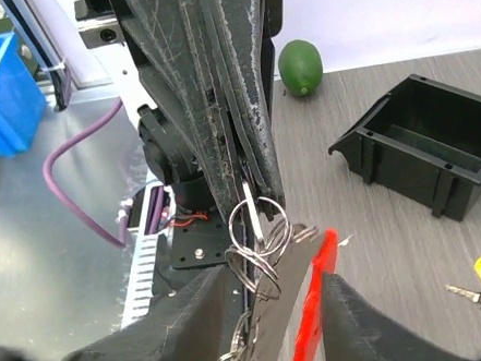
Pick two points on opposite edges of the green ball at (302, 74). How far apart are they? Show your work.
Physical size ≈ 7.6 cm
Edge pixels: (293, 41), (308, 94)
Apparent size = √((308 - 293)² + (94 - 41)²) = 55 px
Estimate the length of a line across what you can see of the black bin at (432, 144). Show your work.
Physical size ≈ 13.3 cm
Edge pixels: (400, 193), (452, 86)
Apparent size = √((452 - 400)² + (193 - 86)²) = 119 px
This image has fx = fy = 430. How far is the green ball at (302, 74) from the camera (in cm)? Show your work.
Depth = focal length × physical size / apparent size = 430 × 7.6 / 55 = 59.4 cm
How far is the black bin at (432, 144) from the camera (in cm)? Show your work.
Depth = focal length × physical size / apparent size = 430 × 13.3 / 119 = 48.1 cm
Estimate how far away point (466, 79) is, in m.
0.600
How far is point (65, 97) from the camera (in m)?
0.693
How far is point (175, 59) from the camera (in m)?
0.116
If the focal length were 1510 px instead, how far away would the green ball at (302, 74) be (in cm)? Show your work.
Depth = focal length × physical size / apparent size = 1510 × 7.6 / 55 = 208.7 cm
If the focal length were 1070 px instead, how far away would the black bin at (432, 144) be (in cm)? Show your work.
Depth = focal length × physical size / apparent size = 1070 × 13.3 / 119 = 119.6 cm
